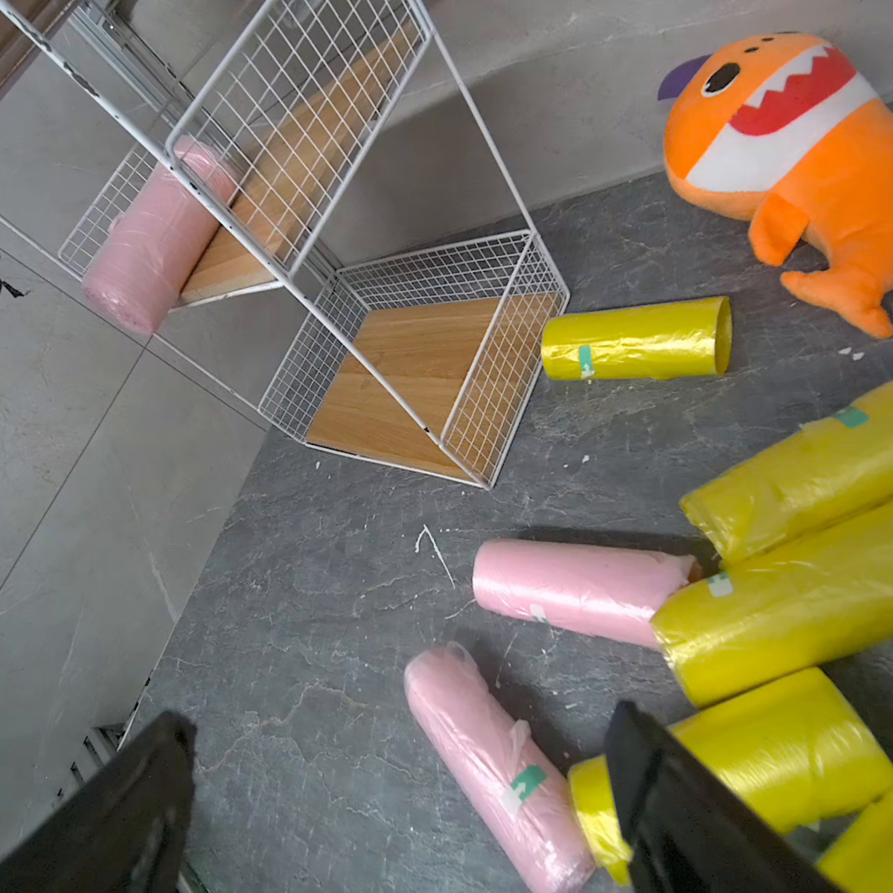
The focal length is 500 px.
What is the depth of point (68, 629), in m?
0.626
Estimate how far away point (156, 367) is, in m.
0.687
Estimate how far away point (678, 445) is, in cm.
35.6
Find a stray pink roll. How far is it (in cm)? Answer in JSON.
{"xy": [593, 590], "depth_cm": 30.3}
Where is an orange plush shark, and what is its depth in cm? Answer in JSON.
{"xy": [791, 150], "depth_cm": 32.4}
